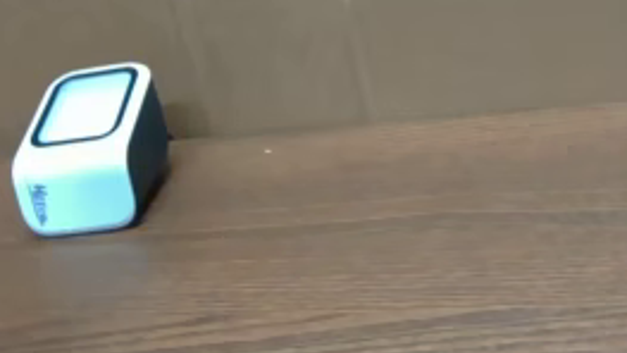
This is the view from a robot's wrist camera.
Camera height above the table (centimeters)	25
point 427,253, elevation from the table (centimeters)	0
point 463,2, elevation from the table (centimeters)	9
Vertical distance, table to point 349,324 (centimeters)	0
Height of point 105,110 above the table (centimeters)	7
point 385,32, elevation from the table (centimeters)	8
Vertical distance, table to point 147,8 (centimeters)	12
